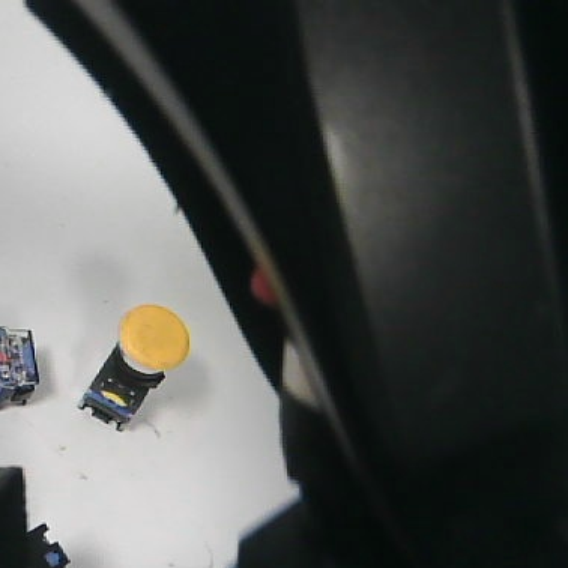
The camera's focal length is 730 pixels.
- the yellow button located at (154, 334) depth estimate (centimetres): 37.2
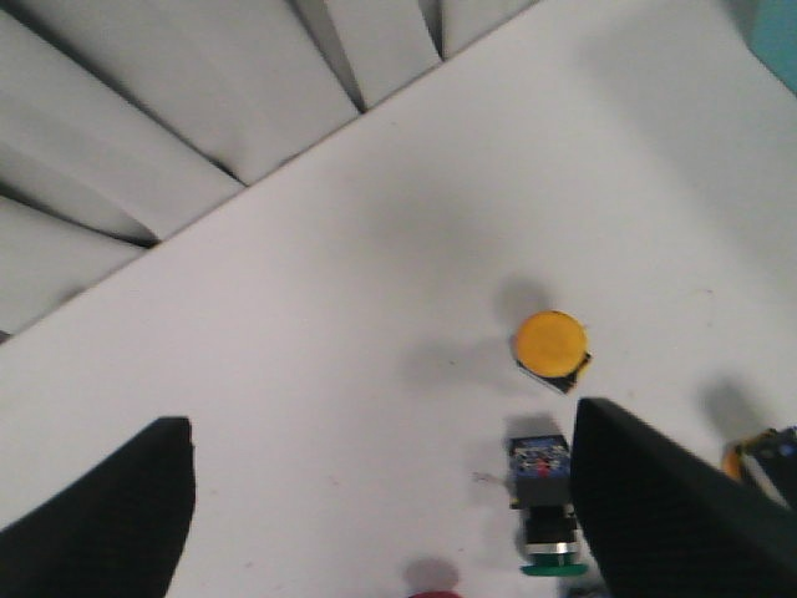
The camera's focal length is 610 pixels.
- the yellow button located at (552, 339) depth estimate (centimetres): 34.5
